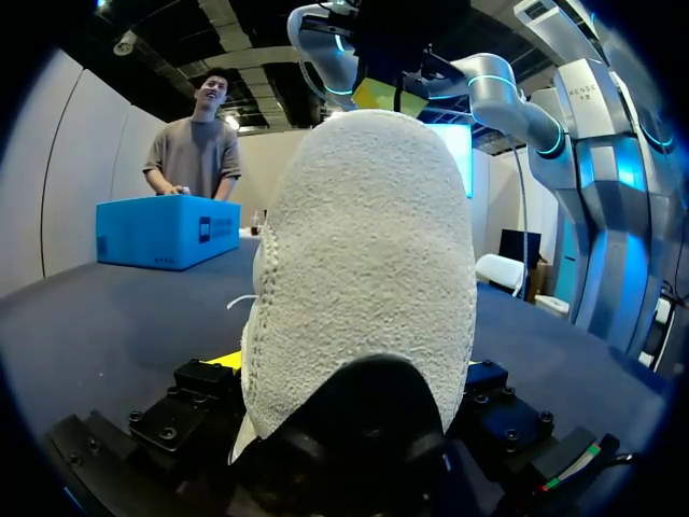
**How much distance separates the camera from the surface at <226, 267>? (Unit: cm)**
41.2 cm

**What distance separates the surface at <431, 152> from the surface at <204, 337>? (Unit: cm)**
20.5 cm

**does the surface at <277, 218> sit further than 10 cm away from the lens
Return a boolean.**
false

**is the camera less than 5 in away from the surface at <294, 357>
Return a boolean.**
true

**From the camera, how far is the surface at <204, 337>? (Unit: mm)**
163 mm

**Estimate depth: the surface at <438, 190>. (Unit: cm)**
6.1 cm

